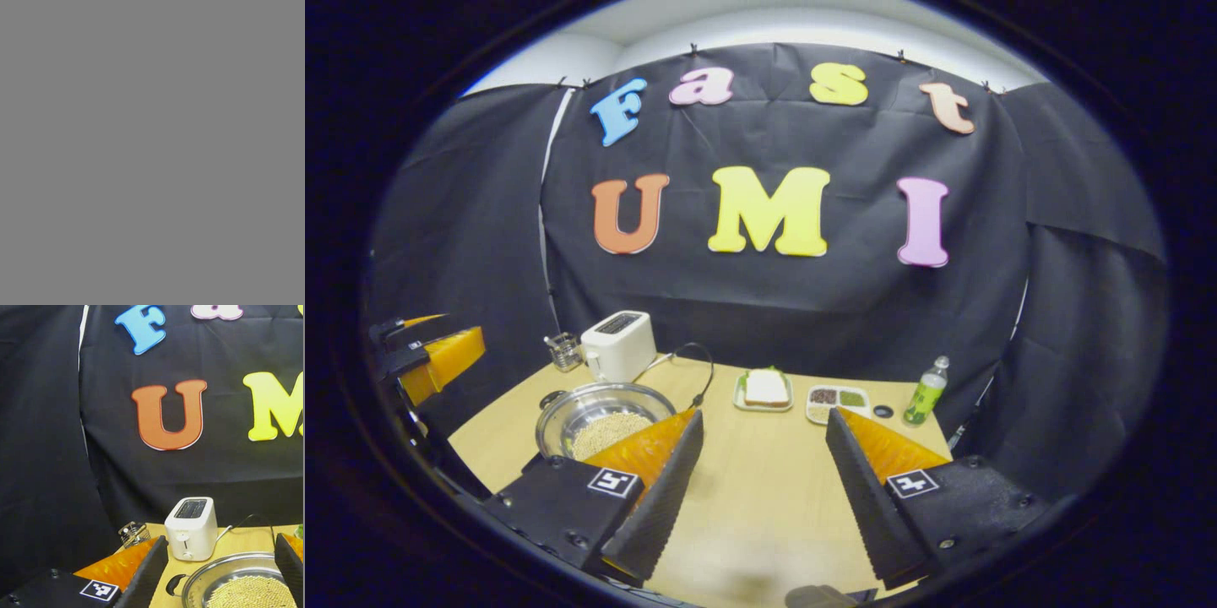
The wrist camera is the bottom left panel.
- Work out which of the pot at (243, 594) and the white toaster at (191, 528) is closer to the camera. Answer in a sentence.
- The nearer to the camera, of the pot at (243, 594) and the white toaster at (191, 528), is the pot.
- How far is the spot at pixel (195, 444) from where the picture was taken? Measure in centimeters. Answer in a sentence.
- Looking through the camera, the spot at pixel (195, 444) is about 77.1 cm away.
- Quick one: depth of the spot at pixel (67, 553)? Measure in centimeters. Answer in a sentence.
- Looking through the camera, the spot at pixel (67, 553) is about 77.9 cm away.
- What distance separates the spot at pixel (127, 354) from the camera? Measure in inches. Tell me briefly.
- The depth of the spot at pixel (127, 354) is 32.7 in.
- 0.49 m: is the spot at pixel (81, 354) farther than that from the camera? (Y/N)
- Y
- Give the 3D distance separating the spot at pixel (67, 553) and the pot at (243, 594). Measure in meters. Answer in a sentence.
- Taking depth into account, the spot at pixel (67, 553) and the pot at (243, 594) are 0.731 m apart.
